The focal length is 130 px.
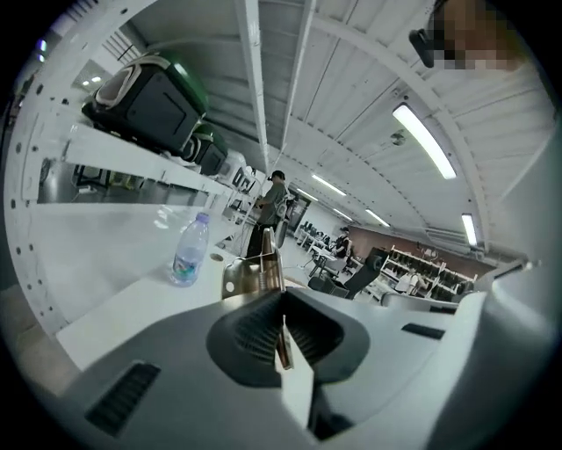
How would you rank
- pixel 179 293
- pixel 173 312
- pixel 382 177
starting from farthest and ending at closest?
pixel 382 177, pixel 179 293, pixel 173 312

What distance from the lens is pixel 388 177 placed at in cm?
234.4

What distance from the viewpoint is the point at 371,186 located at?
122.05 inches

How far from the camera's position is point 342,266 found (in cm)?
263.2

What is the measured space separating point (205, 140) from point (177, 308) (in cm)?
64.2

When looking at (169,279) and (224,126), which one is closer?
(169,279)

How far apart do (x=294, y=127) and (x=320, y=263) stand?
3.043 metres

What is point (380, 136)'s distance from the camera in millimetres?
1566

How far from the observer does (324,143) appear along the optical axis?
8.092 ft

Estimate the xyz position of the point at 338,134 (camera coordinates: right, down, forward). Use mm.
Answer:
(1060, -1682, 2100)

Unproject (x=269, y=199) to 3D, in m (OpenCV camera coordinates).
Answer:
(-0.180, -0.356, 1.827)

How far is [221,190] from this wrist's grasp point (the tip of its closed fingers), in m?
0.603

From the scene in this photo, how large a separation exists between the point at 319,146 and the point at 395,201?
255.2cm

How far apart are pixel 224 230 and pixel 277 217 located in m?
0.828

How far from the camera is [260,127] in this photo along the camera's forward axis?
0.607 m

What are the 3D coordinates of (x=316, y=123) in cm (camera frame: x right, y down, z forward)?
(65.3, -191.0, 210.8)

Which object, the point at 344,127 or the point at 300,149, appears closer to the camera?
the point at 344,127

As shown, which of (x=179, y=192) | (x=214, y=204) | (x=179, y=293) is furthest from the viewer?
(x=179, y=192)

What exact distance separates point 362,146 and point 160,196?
4210mm

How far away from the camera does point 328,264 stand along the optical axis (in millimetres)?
2694

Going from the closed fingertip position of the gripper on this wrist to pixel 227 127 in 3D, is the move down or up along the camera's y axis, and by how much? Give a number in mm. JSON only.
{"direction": "up", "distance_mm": 778}

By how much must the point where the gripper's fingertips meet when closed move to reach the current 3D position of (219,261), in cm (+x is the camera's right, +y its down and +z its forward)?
(-24.9, 8.9, 36.1)

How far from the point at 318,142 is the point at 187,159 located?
2.940 meters

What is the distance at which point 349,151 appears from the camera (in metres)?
2.354

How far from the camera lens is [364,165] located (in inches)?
97.34

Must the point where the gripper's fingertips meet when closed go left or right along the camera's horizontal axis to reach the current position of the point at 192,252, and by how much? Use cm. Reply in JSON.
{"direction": "left", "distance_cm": 20.8}

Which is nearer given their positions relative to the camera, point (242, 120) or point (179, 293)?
point (179, 293)
